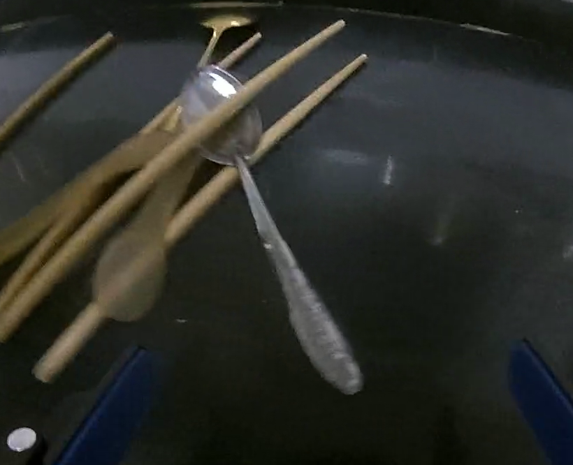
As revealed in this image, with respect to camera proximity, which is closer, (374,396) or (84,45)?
(374,396)

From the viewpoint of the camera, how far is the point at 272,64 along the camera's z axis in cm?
23.3

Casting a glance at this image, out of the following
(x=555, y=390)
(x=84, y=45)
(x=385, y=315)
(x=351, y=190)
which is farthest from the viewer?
(x=84, y=45)

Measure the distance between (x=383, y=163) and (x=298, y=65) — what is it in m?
0.094

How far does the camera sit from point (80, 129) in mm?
239

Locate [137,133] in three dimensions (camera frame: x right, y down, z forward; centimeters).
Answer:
(-8.6, -5.6, 22.9)

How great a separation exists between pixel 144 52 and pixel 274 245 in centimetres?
19.5

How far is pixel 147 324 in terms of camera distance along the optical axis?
167 millimetres

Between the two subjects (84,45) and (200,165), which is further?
(84,45)

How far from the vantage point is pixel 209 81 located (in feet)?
0.703

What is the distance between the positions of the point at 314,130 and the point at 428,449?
161 mm

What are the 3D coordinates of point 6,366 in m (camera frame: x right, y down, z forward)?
(-0.131, 0.061, 0.159)

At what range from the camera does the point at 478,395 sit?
0.140 m

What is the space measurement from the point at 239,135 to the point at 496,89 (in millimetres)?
159

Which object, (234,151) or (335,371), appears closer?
(335,371)

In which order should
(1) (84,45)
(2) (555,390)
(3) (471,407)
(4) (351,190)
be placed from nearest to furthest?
(2) (555,390), (3) (471,407), (4) (351,190), (1) (84,45)

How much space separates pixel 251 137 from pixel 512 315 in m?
0.146

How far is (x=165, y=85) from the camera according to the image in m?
0.253

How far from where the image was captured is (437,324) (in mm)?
157

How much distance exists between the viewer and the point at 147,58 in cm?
27.5

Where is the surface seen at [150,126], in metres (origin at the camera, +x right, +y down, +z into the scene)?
(-0.077, -0.058, 0.224)

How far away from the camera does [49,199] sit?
0.690 ft

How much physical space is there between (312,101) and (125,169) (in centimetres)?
10.7
